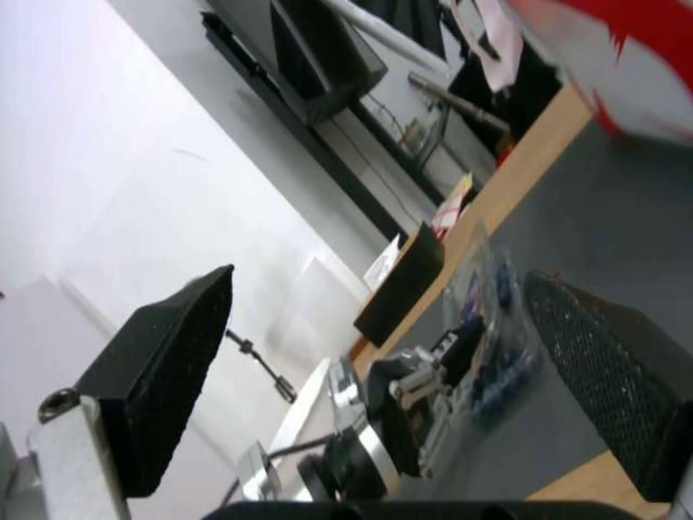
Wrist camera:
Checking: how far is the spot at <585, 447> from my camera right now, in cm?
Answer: 24.2 cm
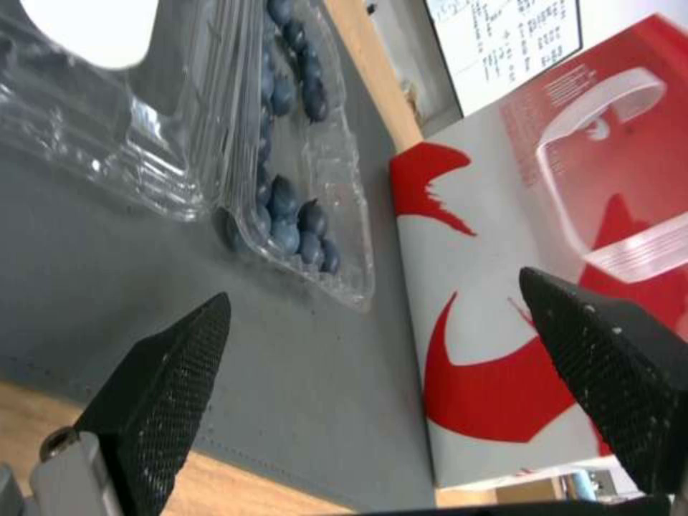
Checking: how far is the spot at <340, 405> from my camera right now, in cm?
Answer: 21.3 cm
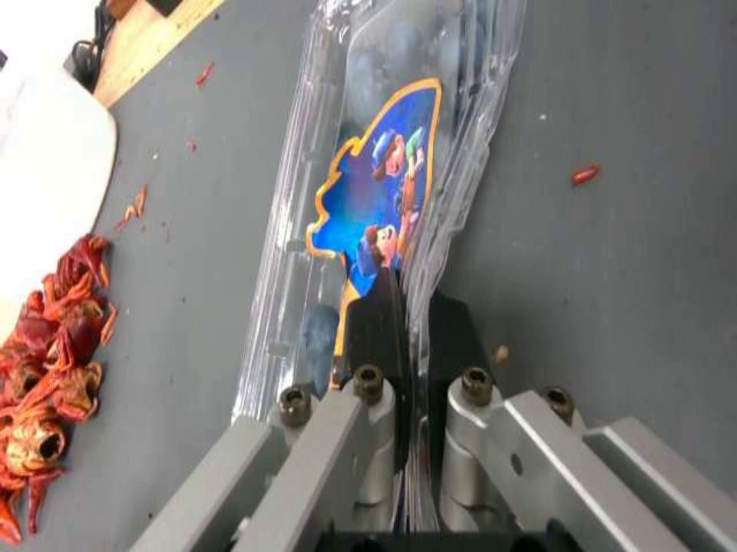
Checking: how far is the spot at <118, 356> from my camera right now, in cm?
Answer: 28.5 cm
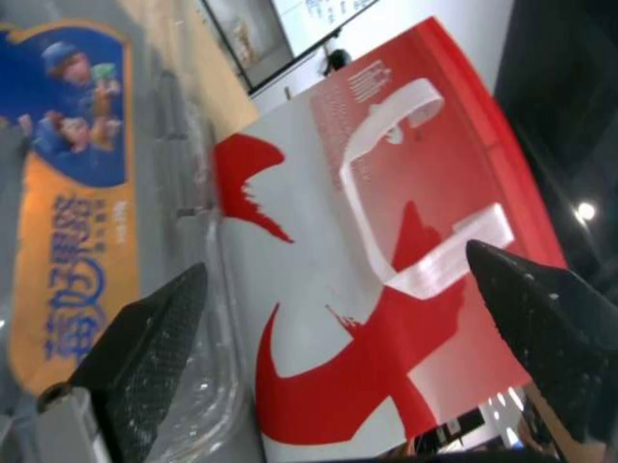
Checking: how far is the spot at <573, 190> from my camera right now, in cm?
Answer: 336.0 cm
